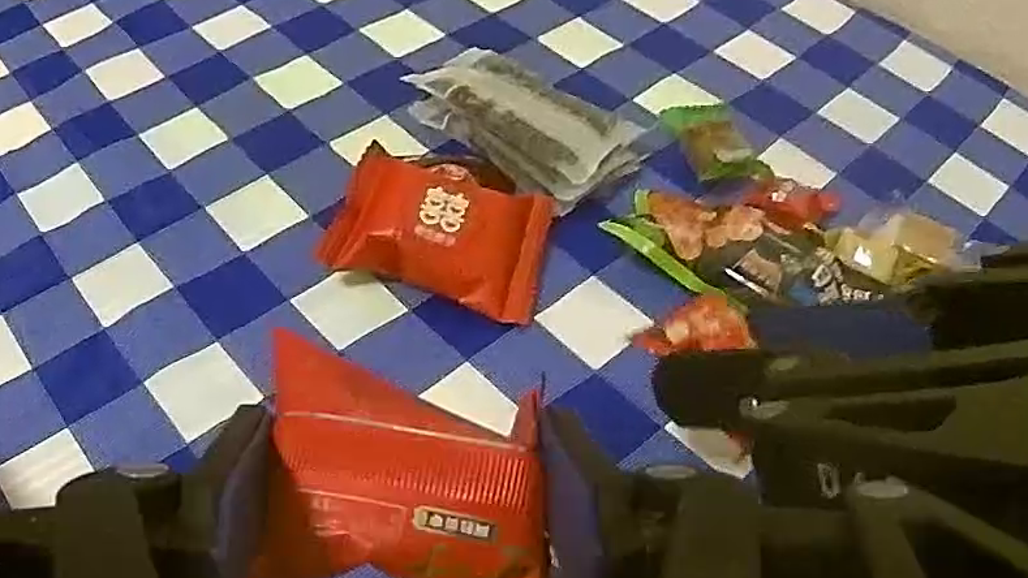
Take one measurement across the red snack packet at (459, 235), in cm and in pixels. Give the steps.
Actual size ~ 6.6 cm
Endpoints: (346, 200), (542, 262)
Apparent size = sqrt((542 - 346)**2 + (262 - 200)**2) = 206 px
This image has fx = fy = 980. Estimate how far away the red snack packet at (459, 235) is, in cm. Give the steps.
Distance = focal length * actual size / apparent size = 980 * 6.6 / 206 = 31.4 cm
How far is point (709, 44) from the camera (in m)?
0.41
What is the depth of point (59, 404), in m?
0.28
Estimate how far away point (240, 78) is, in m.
0.40
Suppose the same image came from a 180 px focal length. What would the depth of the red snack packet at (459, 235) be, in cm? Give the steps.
Distance = focal length * actual size / apparent size = 180 * 6.6 / 206 = 5.8 cm
